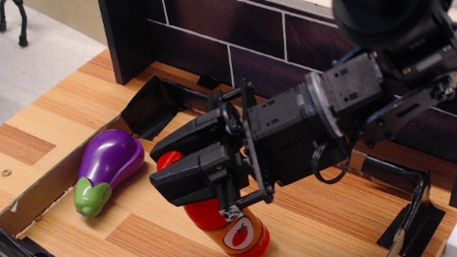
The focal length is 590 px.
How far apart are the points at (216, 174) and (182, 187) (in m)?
0.029
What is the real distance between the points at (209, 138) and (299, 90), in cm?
6.3
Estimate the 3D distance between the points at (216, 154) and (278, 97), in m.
0.049
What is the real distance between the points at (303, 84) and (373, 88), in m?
0.042
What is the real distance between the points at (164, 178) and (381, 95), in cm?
13.0
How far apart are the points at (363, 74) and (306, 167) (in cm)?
6.6
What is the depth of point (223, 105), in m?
0.355
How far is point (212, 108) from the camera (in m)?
0.351
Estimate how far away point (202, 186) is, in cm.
34.6
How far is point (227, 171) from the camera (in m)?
0.327
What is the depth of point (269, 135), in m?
0.327
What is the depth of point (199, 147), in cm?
35.9
